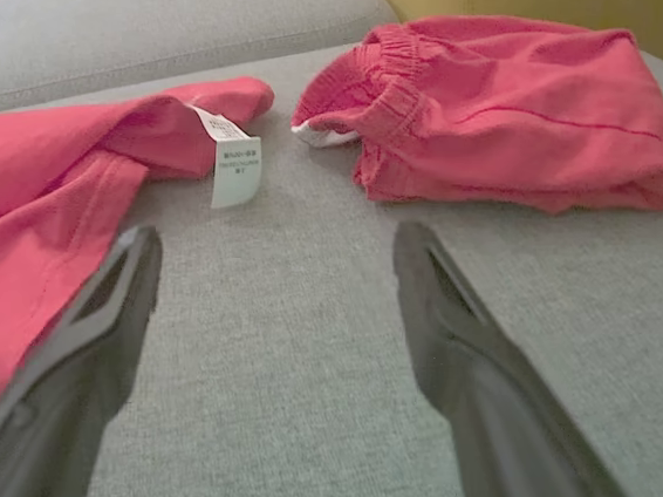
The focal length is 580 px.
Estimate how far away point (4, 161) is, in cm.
26.9
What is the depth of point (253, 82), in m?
0.340
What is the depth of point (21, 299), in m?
0.234
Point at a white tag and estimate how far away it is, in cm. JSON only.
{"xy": [239, 150], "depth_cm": 27.0}
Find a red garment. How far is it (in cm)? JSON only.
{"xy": [505, 109], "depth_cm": 24.7}
